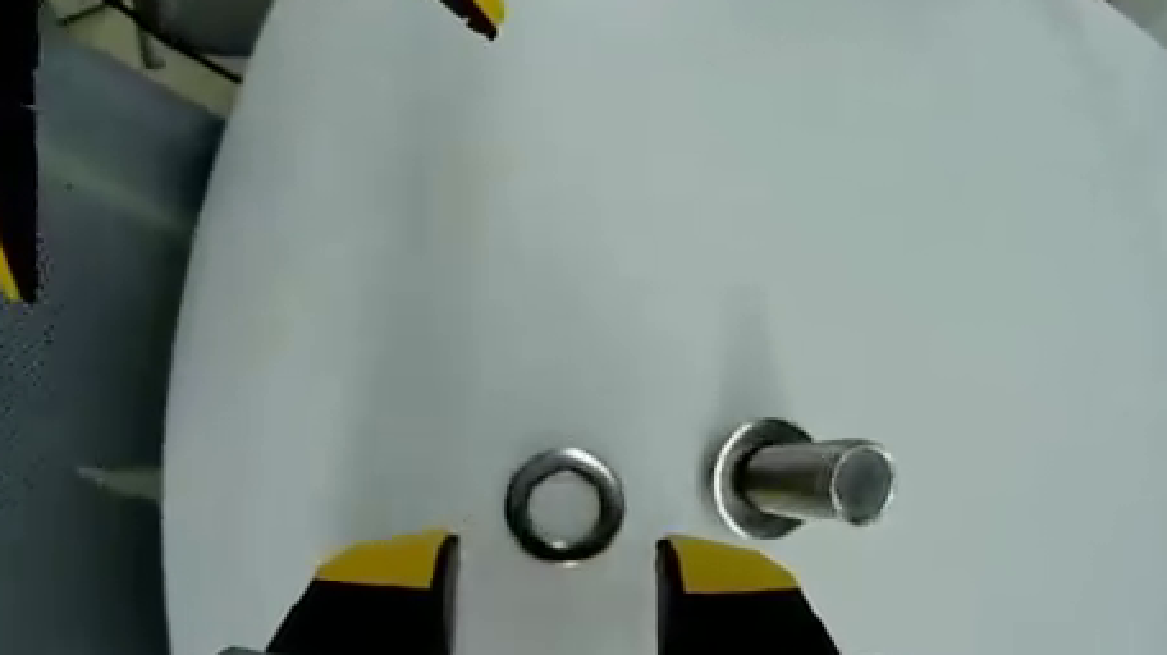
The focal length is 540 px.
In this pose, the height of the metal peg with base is 67 mm.
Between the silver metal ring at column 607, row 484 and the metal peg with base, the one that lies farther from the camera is the silver metal ring.
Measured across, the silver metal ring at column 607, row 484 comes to 35 mm.
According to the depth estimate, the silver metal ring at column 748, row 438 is 148 mm from the camera.
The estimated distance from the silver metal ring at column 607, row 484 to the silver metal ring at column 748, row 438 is 44 mm.
